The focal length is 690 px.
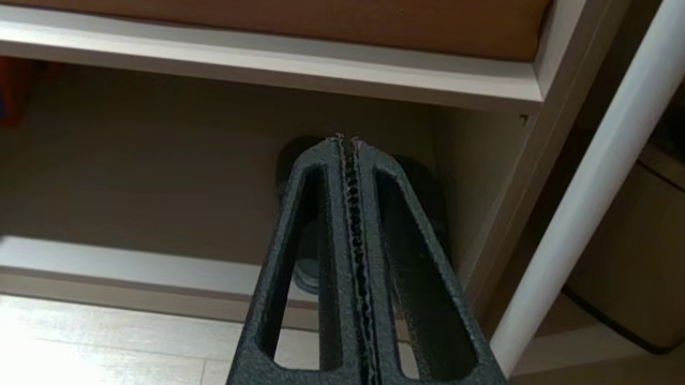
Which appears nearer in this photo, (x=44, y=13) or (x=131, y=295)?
(x=44, y=13)

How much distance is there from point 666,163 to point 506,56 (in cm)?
29.7

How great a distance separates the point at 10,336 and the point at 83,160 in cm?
27.7

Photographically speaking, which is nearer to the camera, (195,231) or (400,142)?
(195,231)

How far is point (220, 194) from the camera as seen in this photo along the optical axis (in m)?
0.986

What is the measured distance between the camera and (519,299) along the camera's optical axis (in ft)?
2.421

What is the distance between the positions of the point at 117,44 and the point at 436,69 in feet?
0.980

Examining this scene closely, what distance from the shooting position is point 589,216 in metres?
0.635

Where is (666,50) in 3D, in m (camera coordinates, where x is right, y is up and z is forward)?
(0.230, 0.101, 0.520)

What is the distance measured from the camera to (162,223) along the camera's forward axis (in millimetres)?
939

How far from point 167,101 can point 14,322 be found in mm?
415

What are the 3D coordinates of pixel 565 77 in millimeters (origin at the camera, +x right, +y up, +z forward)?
(191, 100, 625)

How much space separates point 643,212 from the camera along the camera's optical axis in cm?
88.5

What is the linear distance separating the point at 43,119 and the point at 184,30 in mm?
491

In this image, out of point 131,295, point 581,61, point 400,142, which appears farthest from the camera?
point 400,142

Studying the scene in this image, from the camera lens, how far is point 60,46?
61.9 cm

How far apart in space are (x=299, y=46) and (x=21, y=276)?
0.505 m

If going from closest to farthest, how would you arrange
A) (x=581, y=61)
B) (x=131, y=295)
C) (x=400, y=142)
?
(x=581, y=61)
(x=131, y=295)
(x=400, y=142)

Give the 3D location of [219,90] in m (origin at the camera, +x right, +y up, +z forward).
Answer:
(-0.207, 0.166, 1.122)

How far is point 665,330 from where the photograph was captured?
37.73 inches

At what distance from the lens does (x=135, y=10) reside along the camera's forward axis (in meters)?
0.648

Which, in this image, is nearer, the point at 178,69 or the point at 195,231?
the point at 178,69

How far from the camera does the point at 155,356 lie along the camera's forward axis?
34.03 inches
